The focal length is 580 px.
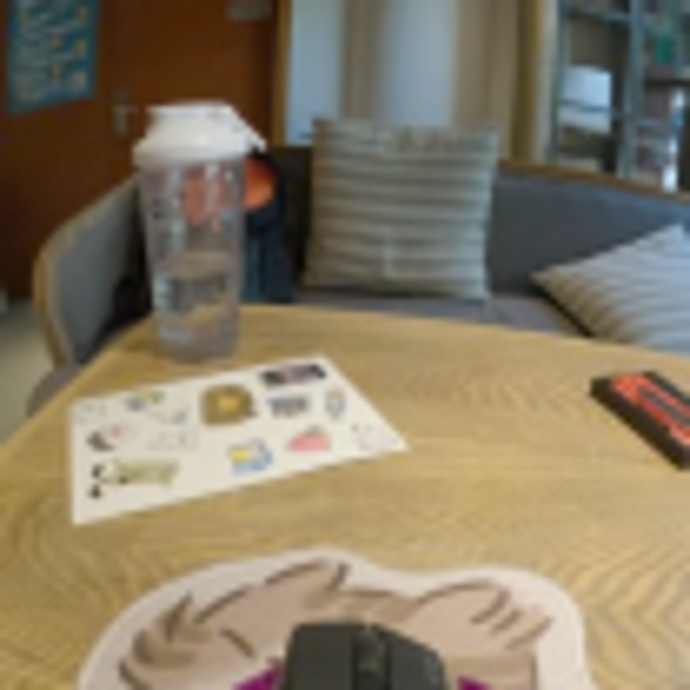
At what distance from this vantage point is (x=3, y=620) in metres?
0.232

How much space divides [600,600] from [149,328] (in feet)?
1.627

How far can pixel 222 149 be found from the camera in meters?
0.433

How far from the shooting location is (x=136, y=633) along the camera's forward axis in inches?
9.14

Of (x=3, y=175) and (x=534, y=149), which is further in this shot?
(x=3, y=175)

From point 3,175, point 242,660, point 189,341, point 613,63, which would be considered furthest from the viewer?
point 3,175

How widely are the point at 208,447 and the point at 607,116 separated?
92.81 inches

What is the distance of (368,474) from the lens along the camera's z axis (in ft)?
1.158

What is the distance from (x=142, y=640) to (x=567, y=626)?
20.2cm

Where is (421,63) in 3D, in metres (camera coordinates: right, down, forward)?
(0.316, -1.289, 2.373)

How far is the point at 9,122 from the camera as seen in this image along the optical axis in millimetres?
2783

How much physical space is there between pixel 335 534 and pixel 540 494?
0.133 metres

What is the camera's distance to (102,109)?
2766 millimetres

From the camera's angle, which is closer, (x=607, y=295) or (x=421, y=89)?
(x=607, y=295)

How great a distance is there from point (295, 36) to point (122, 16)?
0.963 metres

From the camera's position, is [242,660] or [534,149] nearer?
[242,660]

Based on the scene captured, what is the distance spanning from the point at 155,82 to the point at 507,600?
3.081 m

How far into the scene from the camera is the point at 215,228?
1.484ft

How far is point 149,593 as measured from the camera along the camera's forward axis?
25.7 centimetres

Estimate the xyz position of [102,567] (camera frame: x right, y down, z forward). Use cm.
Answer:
(-13.0, 11.1, 27.1)

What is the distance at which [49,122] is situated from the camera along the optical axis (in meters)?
2.793

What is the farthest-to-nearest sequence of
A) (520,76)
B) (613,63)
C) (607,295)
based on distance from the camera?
(520,76)
(613,63)
(607,295)

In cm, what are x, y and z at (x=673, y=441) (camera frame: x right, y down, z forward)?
(24.2, 6.1, 37.7)
